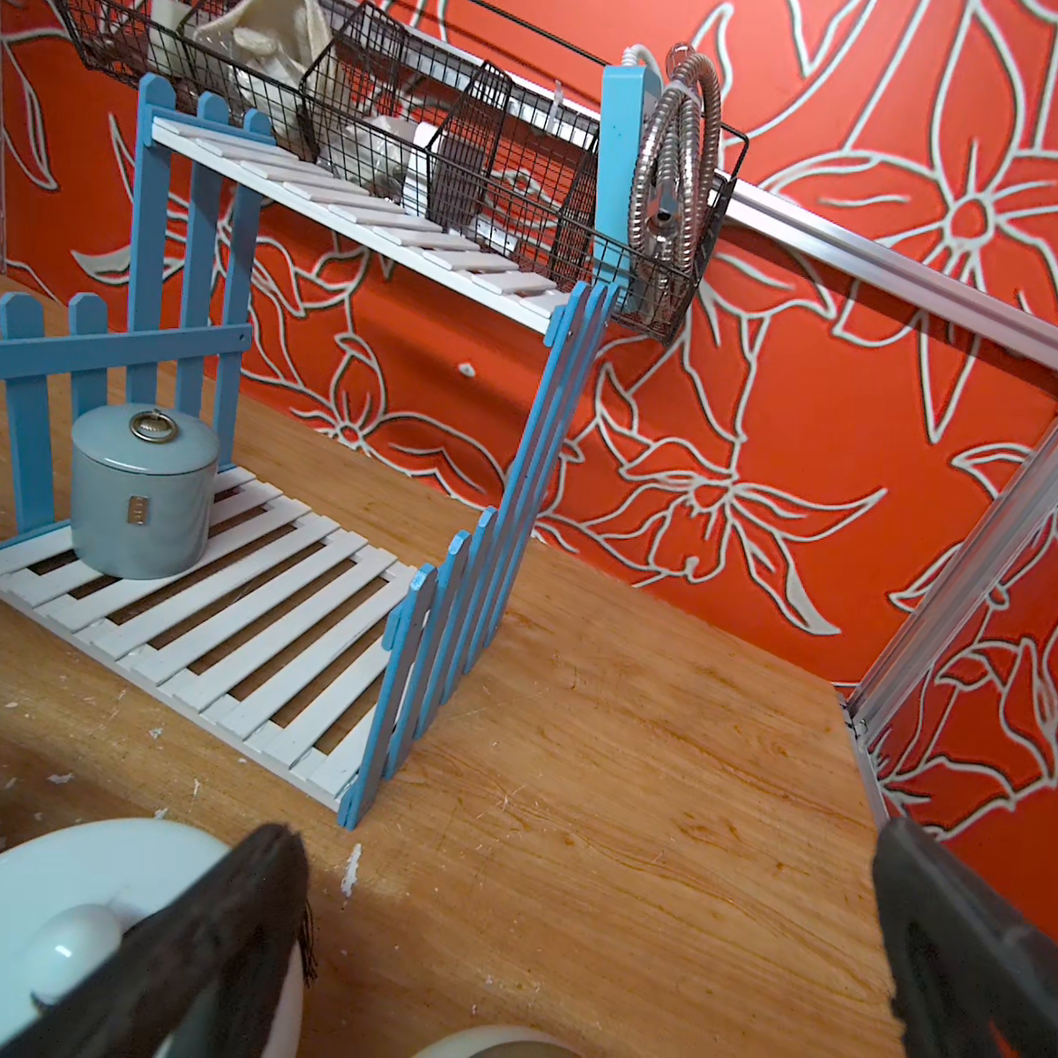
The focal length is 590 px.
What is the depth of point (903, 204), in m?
0.54
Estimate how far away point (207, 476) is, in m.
0.40
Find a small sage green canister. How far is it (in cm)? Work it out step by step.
Location: (145, 453)
Opposite edges: (142, 579), (146, 404)
Apparent size = √((146 − 142)² + (579 − 404)²) = 175 px
Actual size ≈ 11.0 cm
Depth = focal length × actual size ÷ apparent size = 590 × 11.0 ÷ 175 = 37.1 cm
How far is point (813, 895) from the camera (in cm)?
43.4
